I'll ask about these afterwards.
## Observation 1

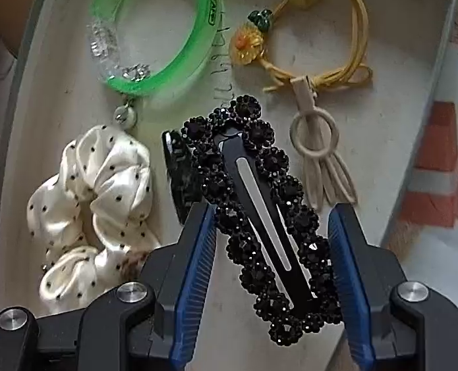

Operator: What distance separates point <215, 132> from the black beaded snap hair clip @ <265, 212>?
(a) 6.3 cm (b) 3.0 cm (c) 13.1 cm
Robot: b
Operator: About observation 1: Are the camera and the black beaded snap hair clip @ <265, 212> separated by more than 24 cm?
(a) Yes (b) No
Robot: b
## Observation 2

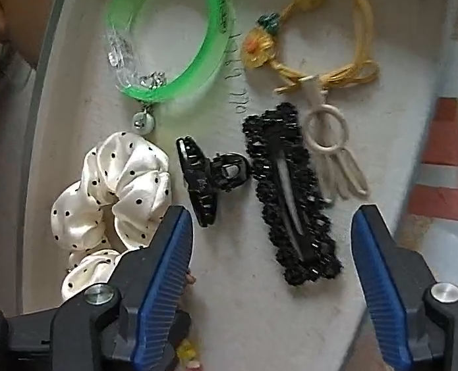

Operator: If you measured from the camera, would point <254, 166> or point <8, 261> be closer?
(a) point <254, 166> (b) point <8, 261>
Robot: a
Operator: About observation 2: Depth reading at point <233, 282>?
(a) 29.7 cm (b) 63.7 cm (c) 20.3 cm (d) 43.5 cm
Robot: c
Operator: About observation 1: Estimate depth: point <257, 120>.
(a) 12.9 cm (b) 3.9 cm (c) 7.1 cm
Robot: a
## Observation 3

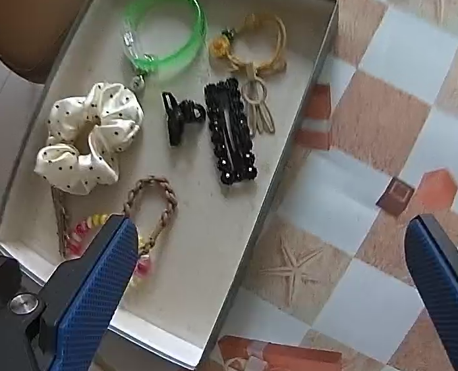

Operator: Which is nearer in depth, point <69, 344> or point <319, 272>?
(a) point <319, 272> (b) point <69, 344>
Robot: b
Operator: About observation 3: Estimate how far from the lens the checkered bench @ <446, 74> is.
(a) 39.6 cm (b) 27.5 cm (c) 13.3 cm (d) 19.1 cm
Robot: b
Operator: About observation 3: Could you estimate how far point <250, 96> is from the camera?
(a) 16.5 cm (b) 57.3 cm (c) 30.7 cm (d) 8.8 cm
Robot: c
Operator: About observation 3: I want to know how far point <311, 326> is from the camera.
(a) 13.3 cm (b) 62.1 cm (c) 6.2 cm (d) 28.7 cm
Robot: d
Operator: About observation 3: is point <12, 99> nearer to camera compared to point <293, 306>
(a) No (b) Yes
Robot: a
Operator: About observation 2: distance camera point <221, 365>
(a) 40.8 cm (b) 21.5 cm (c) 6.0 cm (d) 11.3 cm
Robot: b
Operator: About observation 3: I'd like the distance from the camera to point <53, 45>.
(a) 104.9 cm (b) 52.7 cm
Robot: b
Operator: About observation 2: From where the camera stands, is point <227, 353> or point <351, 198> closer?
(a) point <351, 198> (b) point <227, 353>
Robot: a
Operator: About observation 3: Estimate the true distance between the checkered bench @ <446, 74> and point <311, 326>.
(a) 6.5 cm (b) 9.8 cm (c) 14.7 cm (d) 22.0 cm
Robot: d
